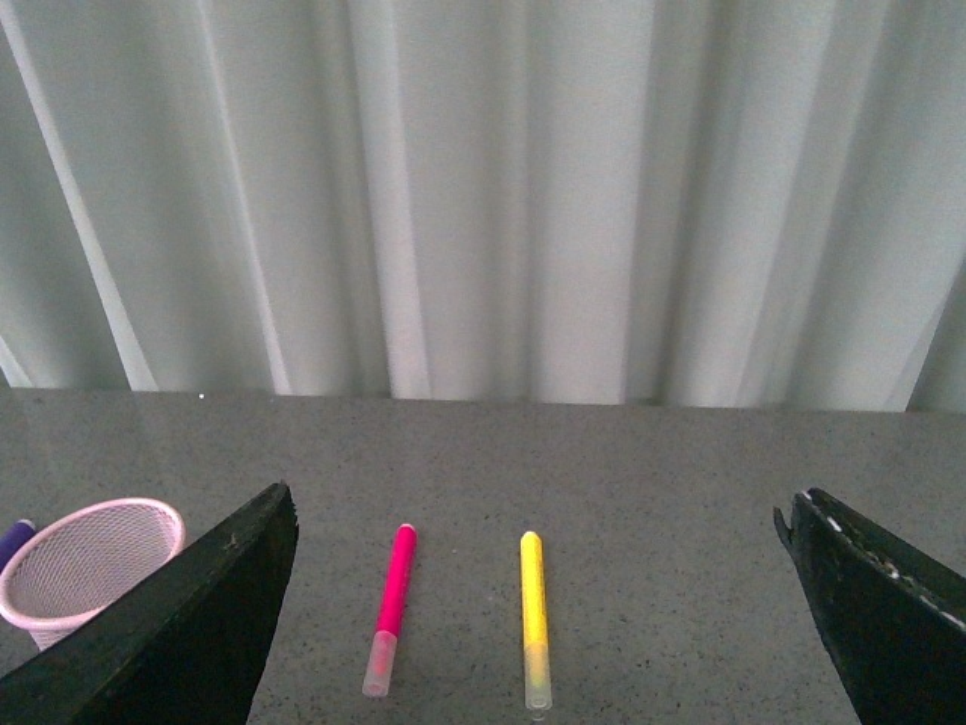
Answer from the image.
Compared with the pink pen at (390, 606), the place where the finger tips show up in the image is higher.
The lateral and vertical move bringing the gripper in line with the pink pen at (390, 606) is 7.2 centimetres left and 27.4 centimetres down.
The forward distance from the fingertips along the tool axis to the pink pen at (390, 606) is 19.6 centimetres.
